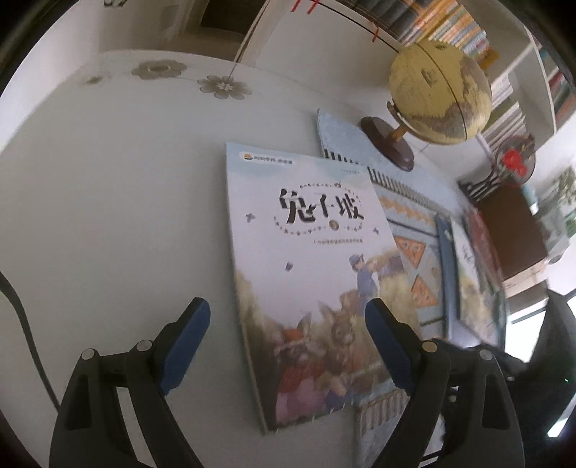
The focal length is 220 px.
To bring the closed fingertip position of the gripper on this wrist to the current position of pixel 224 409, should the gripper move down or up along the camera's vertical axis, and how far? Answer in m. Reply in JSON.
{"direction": "down", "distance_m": 0.067}

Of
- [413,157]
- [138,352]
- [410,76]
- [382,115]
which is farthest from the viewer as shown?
[382,115]

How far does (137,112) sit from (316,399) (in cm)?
30.3

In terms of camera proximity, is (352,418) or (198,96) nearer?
(352,418)

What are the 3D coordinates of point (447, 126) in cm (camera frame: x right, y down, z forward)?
(24.1, -17.0, 23.0)

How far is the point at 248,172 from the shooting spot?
180 mm

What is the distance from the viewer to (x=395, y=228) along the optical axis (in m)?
0.251

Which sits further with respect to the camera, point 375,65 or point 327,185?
point 375,65

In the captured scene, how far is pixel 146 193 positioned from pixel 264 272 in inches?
4.17

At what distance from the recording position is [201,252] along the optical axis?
14.2 cm

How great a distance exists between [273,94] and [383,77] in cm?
24.0

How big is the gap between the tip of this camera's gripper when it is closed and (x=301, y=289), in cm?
2.5

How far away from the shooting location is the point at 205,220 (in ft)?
0.501

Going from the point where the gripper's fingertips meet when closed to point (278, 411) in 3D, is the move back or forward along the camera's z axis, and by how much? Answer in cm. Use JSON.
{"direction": "back", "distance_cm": 2.3}

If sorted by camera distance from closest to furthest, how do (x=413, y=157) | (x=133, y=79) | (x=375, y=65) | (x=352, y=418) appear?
(x=352, y=418) → (x=133, y=79) → (x=375, y=65) → (x=413, y=157)

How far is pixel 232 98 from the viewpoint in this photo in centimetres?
23.7

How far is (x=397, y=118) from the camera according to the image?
1.060 ft

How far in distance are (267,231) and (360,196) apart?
118mm

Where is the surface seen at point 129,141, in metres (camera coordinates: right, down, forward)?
(-0.143, -0.090, 0.150)

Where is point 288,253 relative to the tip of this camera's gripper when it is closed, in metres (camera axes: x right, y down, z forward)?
(0.003, -0.025, 0.031)

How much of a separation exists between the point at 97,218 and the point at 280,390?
17.0 centimetres

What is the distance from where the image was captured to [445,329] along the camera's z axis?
0.715ft

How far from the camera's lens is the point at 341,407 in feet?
0.406

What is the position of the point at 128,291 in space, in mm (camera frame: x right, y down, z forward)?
(-96, 32, 108)

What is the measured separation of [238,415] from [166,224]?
0.444 feet

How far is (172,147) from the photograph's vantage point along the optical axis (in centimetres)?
16.7

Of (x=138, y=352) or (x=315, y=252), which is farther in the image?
(x=315, y=252)
